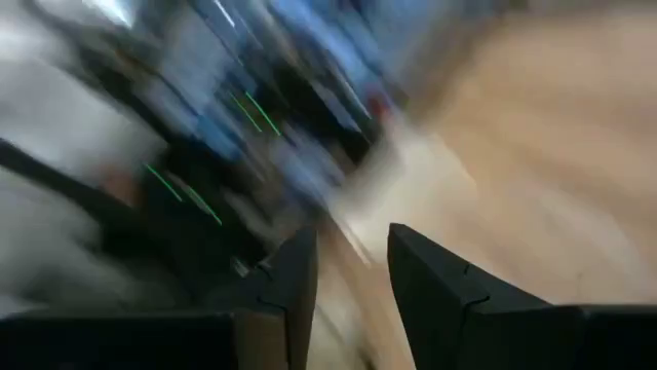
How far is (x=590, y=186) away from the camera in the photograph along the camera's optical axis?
0.999ft

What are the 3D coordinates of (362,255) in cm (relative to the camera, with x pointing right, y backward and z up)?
(5.6, -51.9, -10.7)

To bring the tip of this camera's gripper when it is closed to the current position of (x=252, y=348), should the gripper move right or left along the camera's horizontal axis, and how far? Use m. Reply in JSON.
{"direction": "left", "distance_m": 0.019}

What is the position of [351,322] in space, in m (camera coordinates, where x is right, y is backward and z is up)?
(0.035, -0.470, -0.191)

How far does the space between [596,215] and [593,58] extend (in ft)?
0.615

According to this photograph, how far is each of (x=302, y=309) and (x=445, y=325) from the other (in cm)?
3.0

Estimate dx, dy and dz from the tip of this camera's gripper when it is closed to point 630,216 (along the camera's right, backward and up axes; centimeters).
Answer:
(23.8, -16.1, -0.6)

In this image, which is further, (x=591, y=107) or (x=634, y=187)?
(x=591, y=107)

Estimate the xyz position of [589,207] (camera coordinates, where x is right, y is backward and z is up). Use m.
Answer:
(0.237, -0.298, -0.019)

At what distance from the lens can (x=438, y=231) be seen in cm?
42.2

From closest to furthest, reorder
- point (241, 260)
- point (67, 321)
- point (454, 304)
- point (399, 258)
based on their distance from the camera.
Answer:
1. point (67, 321)
2. point (454, 304)
3. point (399, 258)
4. point (241, 260)

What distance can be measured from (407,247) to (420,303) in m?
0.014

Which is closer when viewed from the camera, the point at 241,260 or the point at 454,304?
the point at 454,304

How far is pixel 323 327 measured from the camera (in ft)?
1.687

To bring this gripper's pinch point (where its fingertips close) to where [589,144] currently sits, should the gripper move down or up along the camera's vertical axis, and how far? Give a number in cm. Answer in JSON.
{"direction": "up", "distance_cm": 5.9}

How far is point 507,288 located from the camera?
0.066 metres

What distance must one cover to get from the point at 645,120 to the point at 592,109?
0.157 feet

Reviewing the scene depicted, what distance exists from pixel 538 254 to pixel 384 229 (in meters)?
0.223

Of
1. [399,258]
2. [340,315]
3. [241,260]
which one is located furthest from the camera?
[241,260]

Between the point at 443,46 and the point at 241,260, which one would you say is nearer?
the point at 443,46

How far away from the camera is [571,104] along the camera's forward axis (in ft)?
1.174

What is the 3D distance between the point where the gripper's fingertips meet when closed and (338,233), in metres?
0.502

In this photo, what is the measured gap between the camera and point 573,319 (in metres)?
0.039

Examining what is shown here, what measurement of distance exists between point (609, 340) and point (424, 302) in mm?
45

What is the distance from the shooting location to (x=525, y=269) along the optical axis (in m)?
0.317

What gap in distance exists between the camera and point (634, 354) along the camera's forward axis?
0.117 feet

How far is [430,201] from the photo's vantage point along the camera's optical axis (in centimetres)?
45.7
